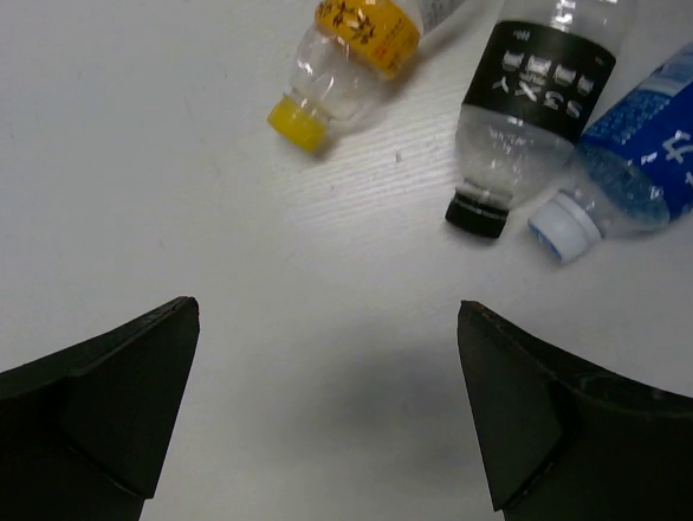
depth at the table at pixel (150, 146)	0.312 m.
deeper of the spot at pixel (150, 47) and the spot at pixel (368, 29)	The spot at pixel (150, 47).
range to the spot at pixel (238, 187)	0.301 m.
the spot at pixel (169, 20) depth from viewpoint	0.307 m.
